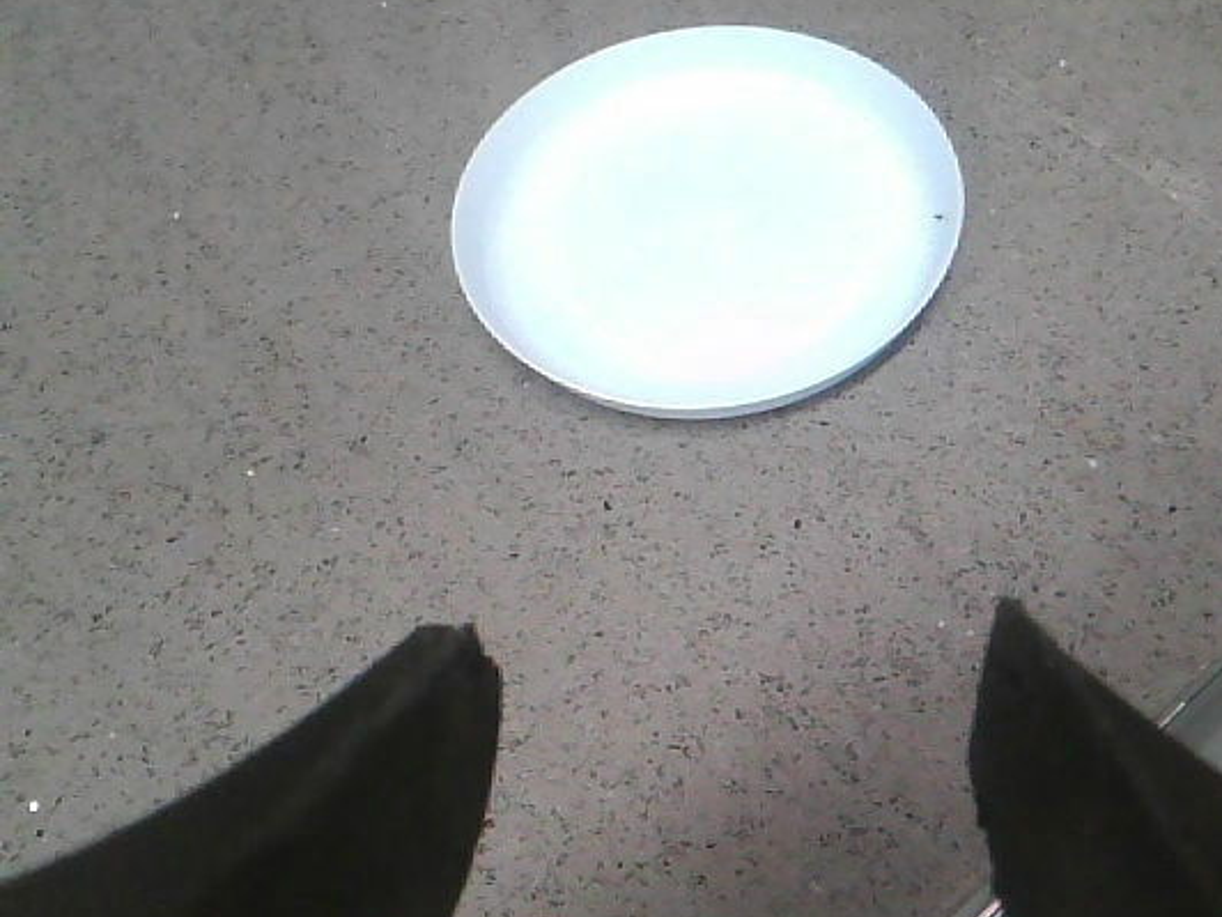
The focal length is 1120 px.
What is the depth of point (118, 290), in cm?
42.7
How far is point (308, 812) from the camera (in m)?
0.080
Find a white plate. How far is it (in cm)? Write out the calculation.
Pixel: (713, 214)
Edges: (453, 221), (961, 221)
Size in the image = 961 - 453 = 508 px
Real size: about 18.2 cm
Distance from the camera = focal length * real size / size in the image = 1120 * 18.2 / 508 = 40.1 cm
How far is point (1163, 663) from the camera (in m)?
0.324
